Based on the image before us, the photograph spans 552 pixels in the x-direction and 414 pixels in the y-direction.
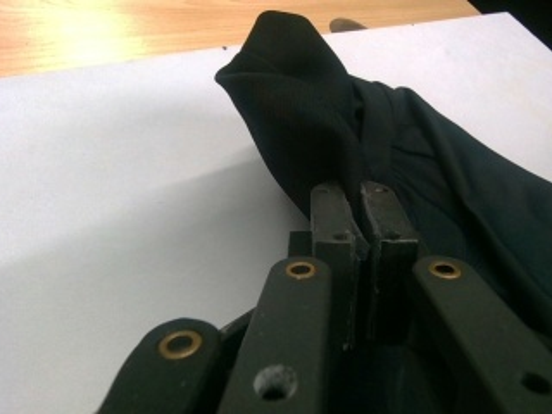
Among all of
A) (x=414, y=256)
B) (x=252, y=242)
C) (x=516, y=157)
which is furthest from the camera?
(x=516, y=157)

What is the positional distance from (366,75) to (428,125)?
0.212ft

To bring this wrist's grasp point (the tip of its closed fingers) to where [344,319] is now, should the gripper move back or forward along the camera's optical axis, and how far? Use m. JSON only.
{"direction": "back", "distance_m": 0.030}

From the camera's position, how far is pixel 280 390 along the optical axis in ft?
0.159

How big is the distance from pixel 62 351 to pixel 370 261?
0.356 ft

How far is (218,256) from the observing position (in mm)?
162

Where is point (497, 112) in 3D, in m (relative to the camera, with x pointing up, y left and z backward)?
(0.079, -0.186, -0.297)

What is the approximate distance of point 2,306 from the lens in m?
0.132

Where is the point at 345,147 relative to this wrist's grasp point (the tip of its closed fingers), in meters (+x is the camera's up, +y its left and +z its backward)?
(0.025, -0.002, -0.006)

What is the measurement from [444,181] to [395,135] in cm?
4.0

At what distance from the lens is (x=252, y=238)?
0.171 m

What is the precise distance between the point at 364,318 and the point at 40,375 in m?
0.106

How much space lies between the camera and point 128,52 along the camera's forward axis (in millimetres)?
240

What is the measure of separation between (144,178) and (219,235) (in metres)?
0.043

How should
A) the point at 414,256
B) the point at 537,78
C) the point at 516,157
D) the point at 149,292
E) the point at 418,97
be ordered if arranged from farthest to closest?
the point at 537,78, the point at 516,157, the point at 418,97, the point at 149,292, the point at 414,256

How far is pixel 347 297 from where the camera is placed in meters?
0.080

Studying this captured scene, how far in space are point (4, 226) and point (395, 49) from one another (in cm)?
29.0

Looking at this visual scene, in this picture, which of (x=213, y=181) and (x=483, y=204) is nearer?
(x=213, y=181)

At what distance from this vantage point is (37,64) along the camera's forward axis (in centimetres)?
21.5

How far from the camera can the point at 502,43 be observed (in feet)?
1.228

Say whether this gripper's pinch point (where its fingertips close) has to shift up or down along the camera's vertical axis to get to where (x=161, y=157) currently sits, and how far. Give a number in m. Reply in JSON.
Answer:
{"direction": "up", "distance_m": 0.030}

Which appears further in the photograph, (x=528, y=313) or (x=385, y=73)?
(x=385, y=73)

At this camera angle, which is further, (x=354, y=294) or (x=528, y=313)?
(x=528, y=313)

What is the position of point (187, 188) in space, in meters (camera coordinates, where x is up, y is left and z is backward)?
(0.008, 0.040, -0.176)

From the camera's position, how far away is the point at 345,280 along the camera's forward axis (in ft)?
0.262

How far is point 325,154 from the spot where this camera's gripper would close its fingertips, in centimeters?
2.5

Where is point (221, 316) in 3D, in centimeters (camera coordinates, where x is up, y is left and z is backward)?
(-4.3, 2.1, -14.9)
